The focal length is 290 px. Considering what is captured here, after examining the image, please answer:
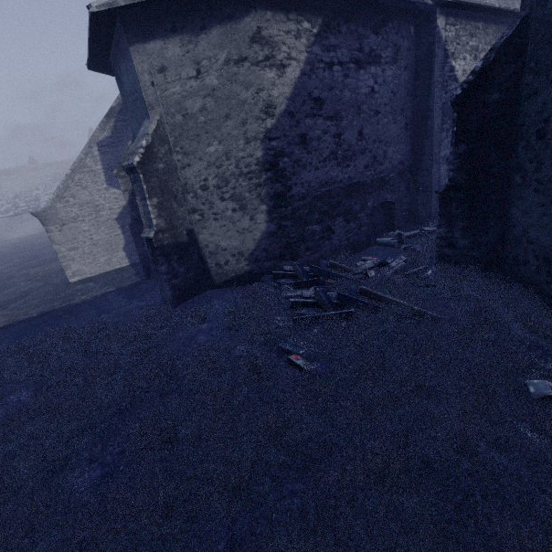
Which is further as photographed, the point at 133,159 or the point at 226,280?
the point at 226,280

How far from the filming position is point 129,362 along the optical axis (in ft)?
19.9

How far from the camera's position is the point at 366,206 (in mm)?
10082

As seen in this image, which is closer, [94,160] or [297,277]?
[297,277]

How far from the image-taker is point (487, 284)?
6099 millimetres

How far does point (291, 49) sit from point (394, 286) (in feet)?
20.8

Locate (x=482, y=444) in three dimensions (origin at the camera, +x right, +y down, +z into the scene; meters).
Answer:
(2.19, 1.80, 3.10)

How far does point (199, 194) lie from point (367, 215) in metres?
5.71

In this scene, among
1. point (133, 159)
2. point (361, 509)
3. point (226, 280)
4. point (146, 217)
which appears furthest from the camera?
point (226, 280)

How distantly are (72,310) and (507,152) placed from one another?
1283 centimetres

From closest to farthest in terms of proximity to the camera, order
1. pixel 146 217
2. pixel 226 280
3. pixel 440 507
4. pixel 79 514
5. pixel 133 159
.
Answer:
pixel 440 507, pixel 79 514, pixel 133 159, pixel 146 217, pixel 226 280

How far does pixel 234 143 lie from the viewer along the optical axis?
307 inches

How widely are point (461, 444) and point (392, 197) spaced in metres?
9.16

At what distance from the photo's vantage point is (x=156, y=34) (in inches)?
279

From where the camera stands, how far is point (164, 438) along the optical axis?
410cm

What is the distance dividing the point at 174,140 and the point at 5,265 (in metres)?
20.9

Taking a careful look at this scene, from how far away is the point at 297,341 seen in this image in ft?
18.3

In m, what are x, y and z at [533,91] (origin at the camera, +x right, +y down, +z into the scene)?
(4.43, -3.16, 5.08)

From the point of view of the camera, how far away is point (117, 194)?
13734 mm

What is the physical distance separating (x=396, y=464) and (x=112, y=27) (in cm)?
1102

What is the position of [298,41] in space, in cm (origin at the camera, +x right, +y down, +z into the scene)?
(56, -585, 737)

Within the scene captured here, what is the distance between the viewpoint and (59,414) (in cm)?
465

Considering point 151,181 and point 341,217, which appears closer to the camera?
point 151,181
